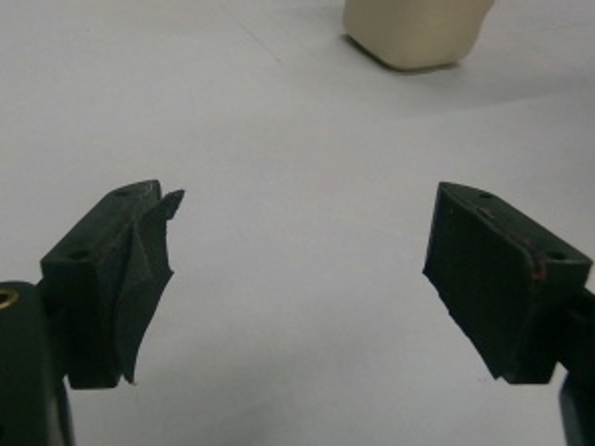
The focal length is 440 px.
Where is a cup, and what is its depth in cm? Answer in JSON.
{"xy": [419, 31], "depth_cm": 28.1}
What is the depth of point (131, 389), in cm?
13.4
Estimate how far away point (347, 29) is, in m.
0.322
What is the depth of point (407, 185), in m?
0.222
